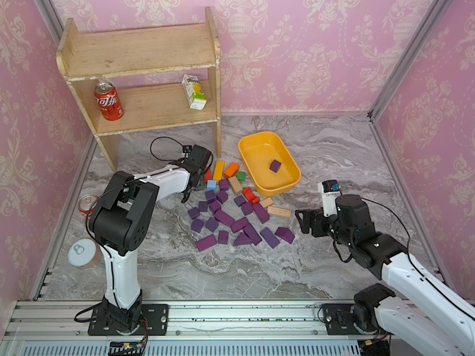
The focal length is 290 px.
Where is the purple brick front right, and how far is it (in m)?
(272, 240), 0.887 m
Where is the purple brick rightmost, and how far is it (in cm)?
(285, 234), 88.0 cm
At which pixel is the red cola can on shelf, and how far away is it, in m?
(107, 98), 0.839 m
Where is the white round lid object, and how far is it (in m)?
(80, 252), 0.813 m
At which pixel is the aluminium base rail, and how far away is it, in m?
(200, 332), 0.741 m
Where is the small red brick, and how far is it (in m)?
(248, 192), 0.989 m
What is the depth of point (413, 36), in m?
0.973
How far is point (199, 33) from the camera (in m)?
0.846
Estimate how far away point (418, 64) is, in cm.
101.7
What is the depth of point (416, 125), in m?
1.010
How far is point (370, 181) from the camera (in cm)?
102.7
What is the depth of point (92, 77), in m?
0.732
